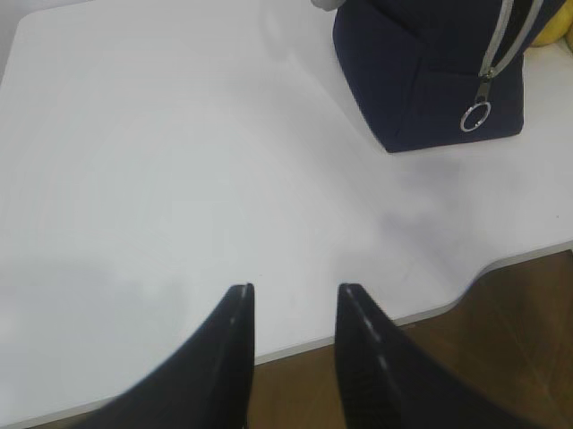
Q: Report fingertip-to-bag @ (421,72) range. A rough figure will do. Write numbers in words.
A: thirty-one centimetres
